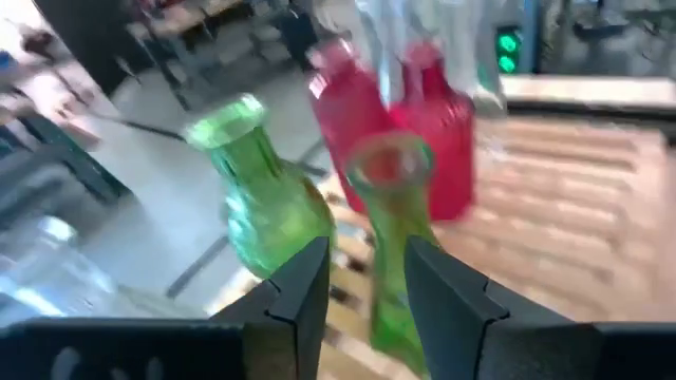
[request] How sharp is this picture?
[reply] The picture is quite blurry, with the background especially smeared and out of focus.
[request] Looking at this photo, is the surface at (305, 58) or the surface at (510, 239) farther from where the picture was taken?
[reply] The surface at (305, 58), by depth.
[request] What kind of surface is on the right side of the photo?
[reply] It is a light brown slatted surface that looks like wood, with gaps between the slats.
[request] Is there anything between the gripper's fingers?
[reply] A slender green glass vessel is between the two dark fingers, though it's hard to tell whether they are touching it.
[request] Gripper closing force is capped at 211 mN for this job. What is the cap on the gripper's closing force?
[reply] The closing force is capped at 211 mN.
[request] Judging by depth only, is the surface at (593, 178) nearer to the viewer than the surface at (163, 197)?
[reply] Yes.
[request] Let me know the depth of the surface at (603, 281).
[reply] Somewhere near 20.1 cm.
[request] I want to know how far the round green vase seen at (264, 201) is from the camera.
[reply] Estimated at 20.3 cm.
